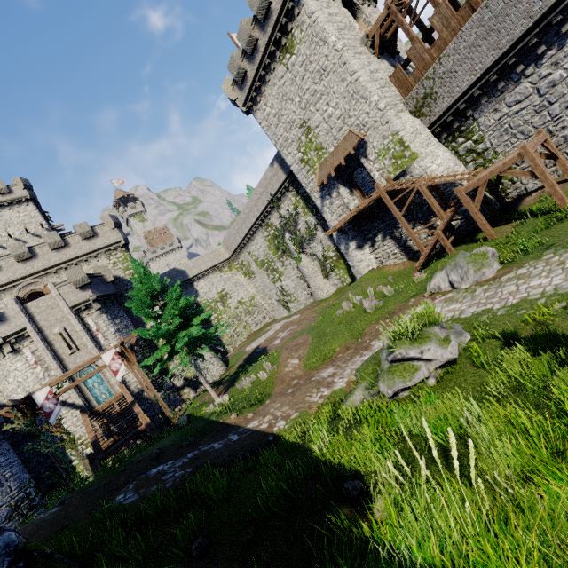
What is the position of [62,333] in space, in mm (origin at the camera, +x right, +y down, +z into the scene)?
(-20004, 4450, 25656)

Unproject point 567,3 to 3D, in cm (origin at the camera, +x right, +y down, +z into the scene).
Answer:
(1232, -1216, 1234)

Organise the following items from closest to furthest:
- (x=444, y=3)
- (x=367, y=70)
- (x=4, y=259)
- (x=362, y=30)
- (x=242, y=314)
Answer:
1. (x=444, y=3)
2. (x=367, y=70)
3. (x=362, y=30)
4. (x=4, y=259)
5. (x=242, y=314)

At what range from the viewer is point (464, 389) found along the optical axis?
6668 mm

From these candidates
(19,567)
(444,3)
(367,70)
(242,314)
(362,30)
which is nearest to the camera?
(19,567)

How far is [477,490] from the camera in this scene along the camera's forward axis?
3.11 meters

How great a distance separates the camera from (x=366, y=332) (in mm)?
15094

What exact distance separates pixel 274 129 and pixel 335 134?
22.2ft

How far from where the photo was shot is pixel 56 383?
668 inches

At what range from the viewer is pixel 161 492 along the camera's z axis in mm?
8289

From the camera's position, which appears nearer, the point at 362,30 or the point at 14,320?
the point at 362,30

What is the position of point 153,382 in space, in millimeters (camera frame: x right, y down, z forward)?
(-12921, 9680, 28031)

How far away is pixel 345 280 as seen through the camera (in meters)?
32.9

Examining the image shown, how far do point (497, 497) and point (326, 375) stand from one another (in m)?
9.69

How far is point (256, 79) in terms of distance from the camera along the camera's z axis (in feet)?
79.9

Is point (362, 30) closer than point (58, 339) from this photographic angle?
Yes

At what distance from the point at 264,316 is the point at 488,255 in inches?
1513

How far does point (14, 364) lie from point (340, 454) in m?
30.3

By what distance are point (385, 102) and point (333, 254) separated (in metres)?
16.0

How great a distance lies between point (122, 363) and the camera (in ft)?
60.7

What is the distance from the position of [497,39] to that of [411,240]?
11.6m

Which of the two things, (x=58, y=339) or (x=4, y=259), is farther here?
(x=4, y=259)

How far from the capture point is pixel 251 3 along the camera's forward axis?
20.9 meters
